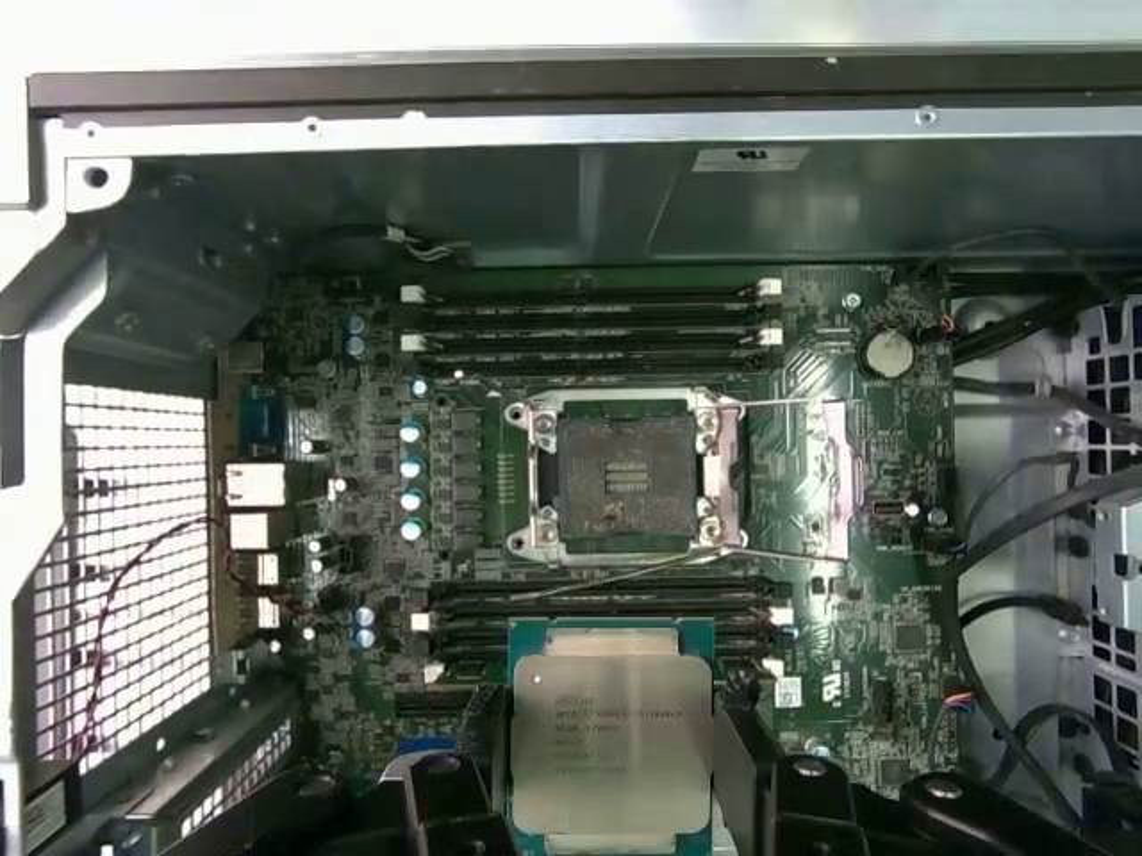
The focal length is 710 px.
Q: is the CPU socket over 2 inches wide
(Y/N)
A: Y
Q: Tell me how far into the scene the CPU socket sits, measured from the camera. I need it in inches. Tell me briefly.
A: From where the picture was taken, the CPU socket is about 11.9 inches away.
